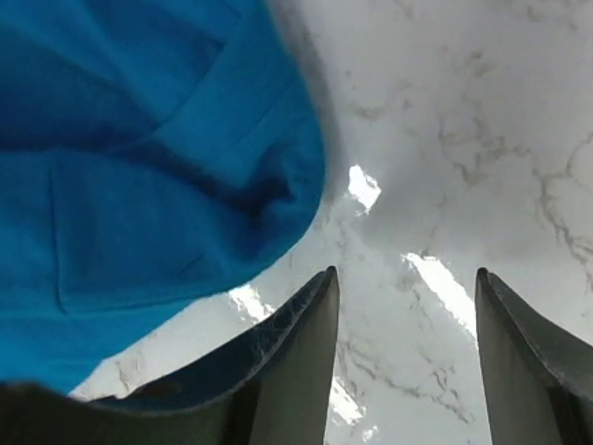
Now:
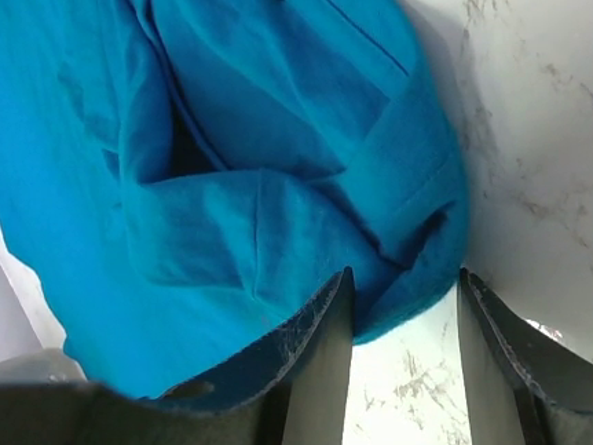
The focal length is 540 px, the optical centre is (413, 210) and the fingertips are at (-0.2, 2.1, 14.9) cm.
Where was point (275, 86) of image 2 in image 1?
[67, 40]
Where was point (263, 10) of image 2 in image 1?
out of view
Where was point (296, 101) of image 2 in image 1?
[104, 50]
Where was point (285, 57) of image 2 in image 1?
[80, 3]
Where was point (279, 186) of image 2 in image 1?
[81, 162]
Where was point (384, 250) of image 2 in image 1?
[224, 193]
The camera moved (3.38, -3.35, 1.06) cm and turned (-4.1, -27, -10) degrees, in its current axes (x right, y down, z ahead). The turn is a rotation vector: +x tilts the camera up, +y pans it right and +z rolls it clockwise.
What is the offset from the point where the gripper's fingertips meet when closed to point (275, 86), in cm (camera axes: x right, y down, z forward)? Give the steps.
Match in image 1: (67, 40)
Lens distortion: small
With the camera's turn undone = (67, 40) rotated by (4.1, 27, 10) degrees = (386, -6)
Parallax in x = 386 − 275 = 111 px
Pixels from centre = 386 − 413 = -27 px
Depth = (focal length × move right − pixels from centre × move ahead) / parallax = (540 × 3.38 − (-27) × 1.06) / 111 = (1825.2 − (-28.62)) / 111 = 1853.82 / 111 = 16.7 cm
Right of the camera = (x − centre x) × depth / focal length = (275 − 413) × 16.7 / 540 = -4.3 cm
Down from the camera = (y − centre y) × depth / focal length = (86 − 210) × 16.7 / 540 = -3.8 cm
From the fingertips = (right, down, depth) − fingertips = (-4.3, -3.8, 16.7) − (-0.2, 2.1, 14.9) = (-4.1, -5.9, 1.8) cm
Is that point where the fingertips would close? no
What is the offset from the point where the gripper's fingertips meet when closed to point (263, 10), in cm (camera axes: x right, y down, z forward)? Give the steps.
Match in image 1: out of view, so can't triangulate
Depth ≈ 16.1 cm
Right of the camera = (x − centre x) × depth / focal length = (263 − 413) × 16.1 / 540 = -4.5 cm
Down from the camera = (y − centre y) × depth / focal length = (10 − 210) × 16.1 / 540 = -6.0 cm
From the fingertips = (right, down, depth) − fingertips = (-4.5, -6.0, 16.1) − (-0.2, 2.1, 14.9) = (-4.3, -8.1, 1.2) cm
Is that point where the fingertips would close? no
